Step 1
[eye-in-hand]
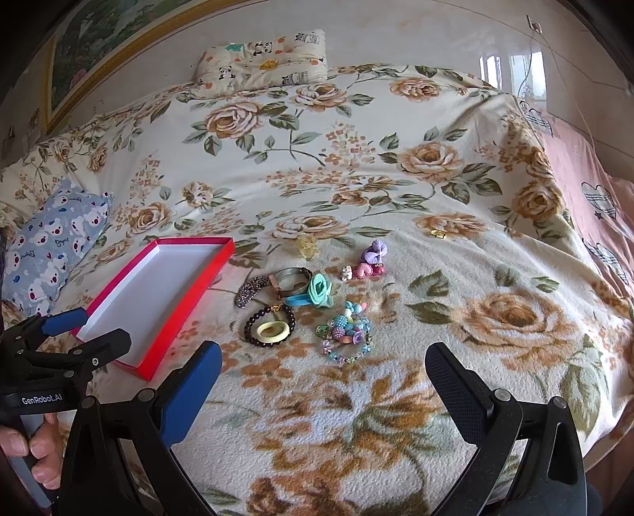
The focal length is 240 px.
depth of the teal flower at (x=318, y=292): 29.4 cm
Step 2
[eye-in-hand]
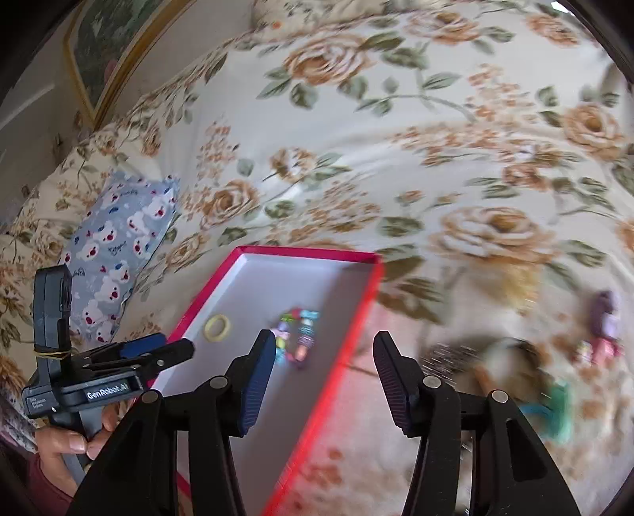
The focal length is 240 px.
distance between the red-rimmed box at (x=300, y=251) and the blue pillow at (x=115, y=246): 55.0 cm
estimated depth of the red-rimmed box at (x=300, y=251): 28.8 cm
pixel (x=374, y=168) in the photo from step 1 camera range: 61.0 cm
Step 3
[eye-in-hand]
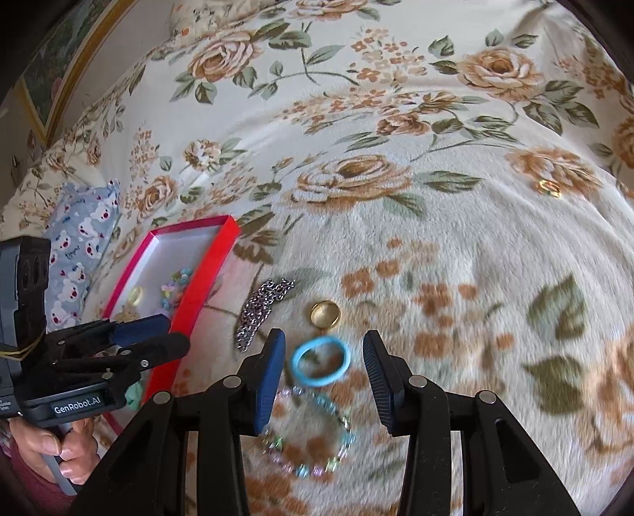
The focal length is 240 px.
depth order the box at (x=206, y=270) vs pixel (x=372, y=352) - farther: the box at (x=206, y=270)
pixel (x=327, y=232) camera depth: 23.2 cm
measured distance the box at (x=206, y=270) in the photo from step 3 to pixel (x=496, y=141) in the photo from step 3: 39.6 cm
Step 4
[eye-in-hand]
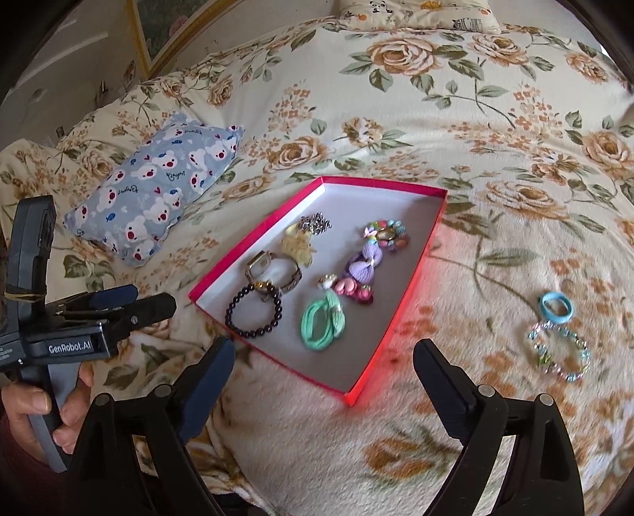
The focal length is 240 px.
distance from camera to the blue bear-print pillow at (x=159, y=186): 50.3 cm
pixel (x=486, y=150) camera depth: 38.6 cm
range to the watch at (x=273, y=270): 28.8 cm
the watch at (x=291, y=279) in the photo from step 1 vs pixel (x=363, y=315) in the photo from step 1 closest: pixel (x=363, y=315) in the photo from step 1
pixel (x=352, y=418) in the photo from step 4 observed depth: 14.4 cm
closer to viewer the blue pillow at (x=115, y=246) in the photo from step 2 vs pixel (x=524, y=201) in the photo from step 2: pixel (x=524, y=201) in the photo from step 2
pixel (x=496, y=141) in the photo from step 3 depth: 23.0 cm
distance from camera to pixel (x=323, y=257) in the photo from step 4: 28.2 cm
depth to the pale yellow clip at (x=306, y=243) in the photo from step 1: 37.4 cm
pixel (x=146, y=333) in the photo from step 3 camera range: 16.3 cm
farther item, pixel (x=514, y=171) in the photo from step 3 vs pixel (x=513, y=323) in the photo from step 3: pixel (x=514, y=171) in the photo from step 3
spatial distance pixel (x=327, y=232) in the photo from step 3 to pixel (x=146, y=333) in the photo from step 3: 19.1 cm
